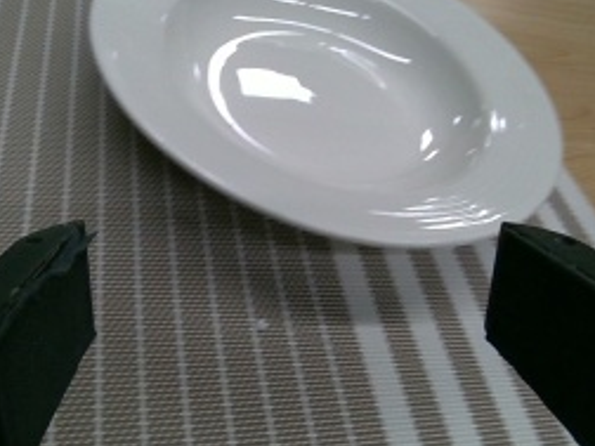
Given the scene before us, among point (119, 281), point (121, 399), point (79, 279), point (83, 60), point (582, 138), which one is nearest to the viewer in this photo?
point (79, 279)

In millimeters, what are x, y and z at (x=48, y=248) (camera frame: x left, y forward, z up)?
(39, 76, -4)

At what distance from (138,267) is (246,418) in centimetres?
6.3

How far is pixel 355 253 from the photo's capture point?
208 mm

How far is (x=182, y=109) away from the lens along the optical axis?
0.604ft

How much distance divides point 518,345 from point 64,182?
0.531 feet

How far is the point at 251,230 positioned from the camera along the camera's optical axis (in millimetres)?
199

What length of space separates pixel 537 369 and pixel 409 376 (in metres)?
0.10

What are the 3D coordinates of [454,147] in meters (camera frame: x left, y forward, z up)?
(-0.071, 0.243, 0.035)

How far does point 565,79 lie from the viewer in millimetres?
355

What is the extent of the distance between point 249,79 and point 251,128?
3.3 cm

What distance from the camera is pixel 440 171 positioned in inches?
9.09

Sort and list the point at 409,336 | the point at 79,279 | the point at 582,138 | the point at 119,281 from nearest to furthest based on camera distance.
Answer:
the point at 79,279, the point at 119,281, the point at 409,336, the point at 582,138

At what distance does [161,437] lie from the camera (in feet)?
0.47

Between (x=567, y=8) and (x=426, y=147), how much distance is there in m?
0.27

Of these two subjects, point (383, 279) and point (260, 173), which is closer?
point (260, 173)

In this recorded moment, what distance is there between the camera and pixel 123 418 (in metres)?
0.14

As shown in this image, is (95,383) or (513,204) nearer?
(95,383)

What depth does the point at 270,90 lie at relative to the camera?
24.9 centimetres

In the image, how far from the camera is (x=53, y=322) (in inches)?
2.87

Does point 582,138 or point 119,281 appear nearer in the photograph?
point 119,281

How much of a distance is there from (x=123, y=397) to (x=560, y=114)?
0.975 ft

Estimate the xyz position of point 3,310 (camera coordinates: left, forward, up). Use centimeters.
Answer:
(3.7, 6.2, -1.1)
